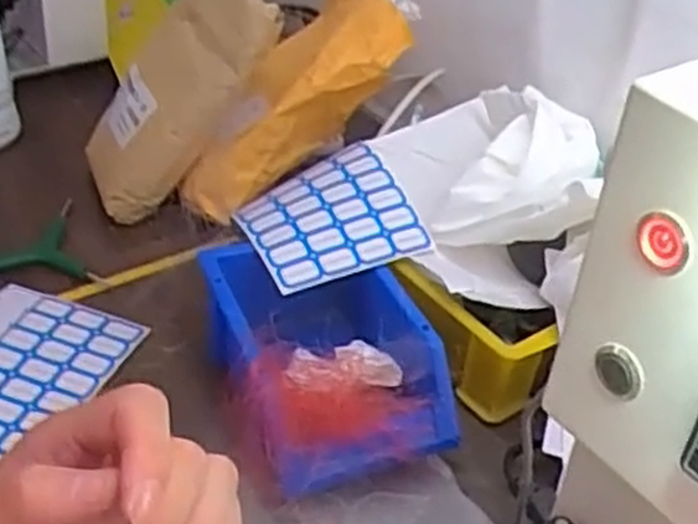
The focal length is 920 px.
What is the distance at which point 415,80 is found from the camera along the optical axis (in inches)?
34.16

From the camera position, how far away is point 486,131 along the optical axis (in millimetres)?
724

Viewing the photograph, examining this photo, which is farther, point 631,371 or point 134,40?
point 134,40

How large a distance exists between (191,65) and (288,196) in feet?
0.503

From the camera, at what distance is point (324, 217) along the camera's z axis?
665 millimetres

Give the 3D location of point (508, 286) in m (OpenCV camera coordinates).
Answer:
(0.111, 0.017, 0.633)

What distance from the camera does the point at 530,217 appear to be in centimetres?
62.4

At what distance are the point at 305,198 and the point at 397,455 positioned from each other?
0.207 meters

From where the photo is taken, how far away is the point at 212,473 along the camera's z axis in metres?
0.326

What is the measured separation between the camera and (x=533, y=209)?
0.624 meters

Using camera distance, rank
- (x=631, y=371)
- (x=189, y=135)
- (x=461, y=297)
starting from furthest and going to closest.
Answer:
(x=189, y=135) → (x=461, y=297) → (x=631, y=371)

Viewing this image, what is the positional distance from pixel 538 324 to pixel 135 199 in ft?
1.123

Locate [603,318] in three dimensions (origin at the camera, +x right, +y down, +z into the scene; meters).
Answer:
(0.095, 0.021, 0.340)

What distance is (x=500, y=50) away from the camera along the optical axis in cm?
80.9

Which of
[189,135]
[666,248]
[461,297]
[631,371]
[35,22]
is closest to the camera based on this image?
[666,248]

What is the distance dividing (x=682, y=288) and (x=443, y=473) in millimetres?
324

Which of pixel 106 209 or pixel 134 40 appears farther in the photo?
pixel 134 40

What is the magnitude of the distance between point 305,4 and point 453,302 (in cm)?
46.0

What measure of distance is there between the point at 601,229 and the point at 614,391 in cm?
6.5

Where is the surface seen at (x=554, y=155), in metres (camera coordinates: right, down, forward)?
(0.150, -0.077, 0.662)

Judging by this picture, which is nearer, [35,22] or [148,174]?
[148,174]

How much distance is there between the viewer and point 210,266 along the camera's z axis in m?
0.627

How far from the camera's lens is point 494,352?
0.623 m
